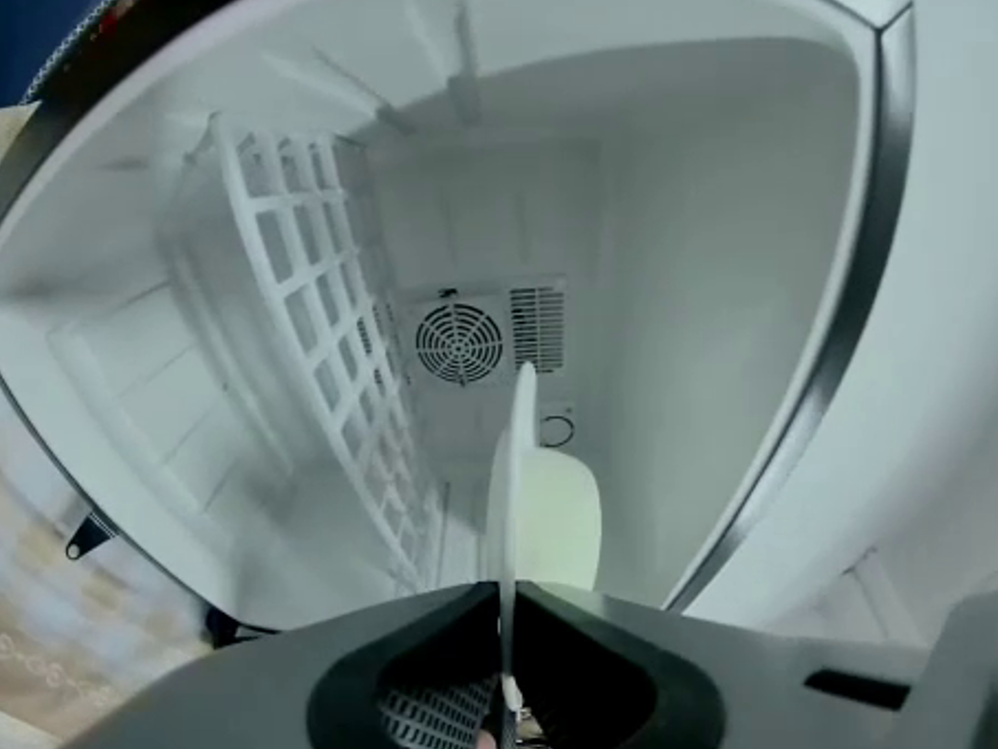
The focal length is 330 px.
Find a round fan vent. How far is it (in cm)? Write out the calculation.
Position in the image: (457, 338)
Edge pixels: (429, 313), (489, 374)
Size in pixels = sqrt((489 - 429)**2 + (374 - 313)**2) = 86 px
Physical size ~ 7.9 cm
Depth = focal length * physical size / size in pixels = 330 * 7.9 / 86 = 30.3 cm
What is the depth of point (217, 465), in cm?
27.1
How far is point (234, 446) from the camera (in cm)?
29.7
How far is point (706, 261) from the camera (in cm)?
13.6
